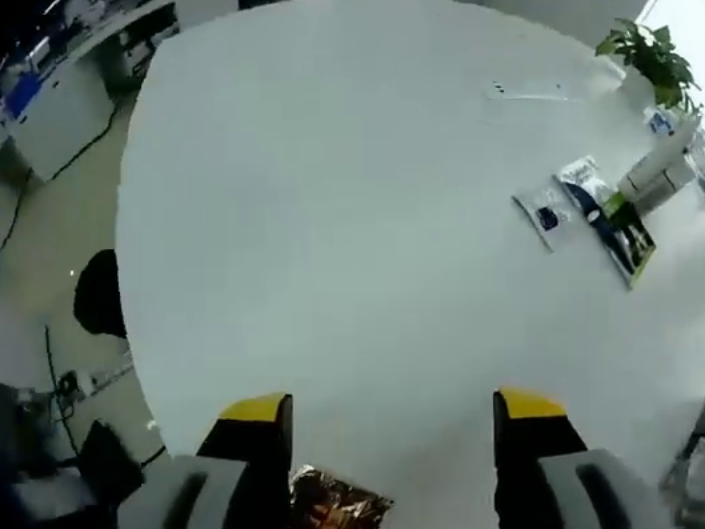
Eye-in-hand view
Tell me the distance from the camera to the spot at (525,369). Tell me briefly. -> Estimated at 6.2 inches.
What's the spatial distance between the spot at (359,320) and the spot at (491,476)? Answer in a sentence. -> It comes to 5.6 inches.
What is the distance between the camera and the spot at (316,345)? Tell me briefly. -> 6.5 inches or so.
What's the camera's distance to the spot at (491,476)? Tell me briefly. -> About 5.1 inches.
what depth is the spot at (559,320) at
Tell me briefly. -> Around 6.7 inches.
